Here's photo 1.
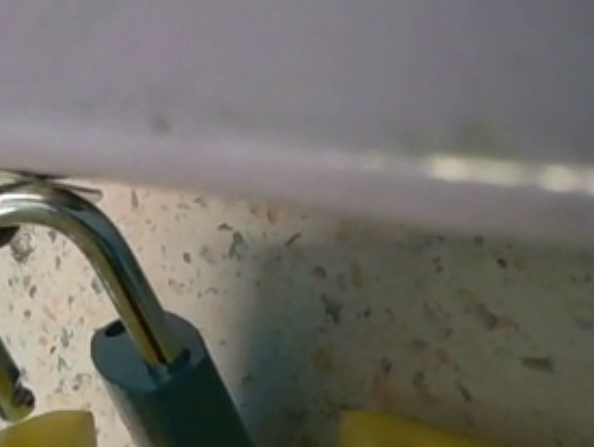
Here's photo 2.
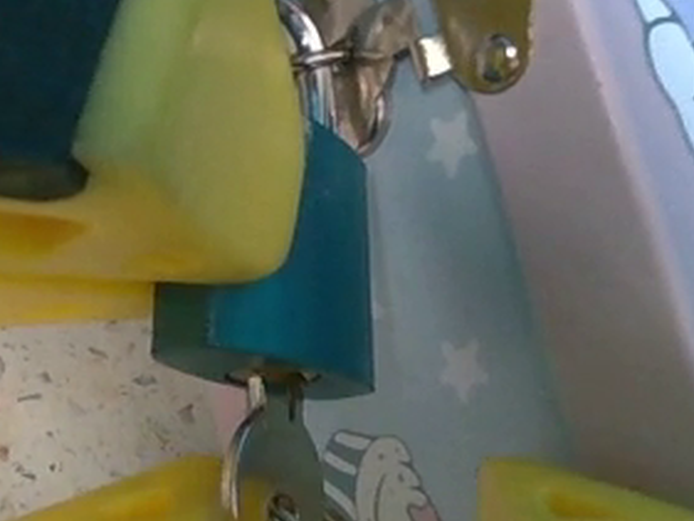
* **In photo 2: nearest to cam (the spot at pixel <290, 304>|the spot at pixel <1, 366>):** The spot at pixel <290, 304>.
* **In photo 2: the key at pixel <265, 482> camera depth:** 8.8 cm.
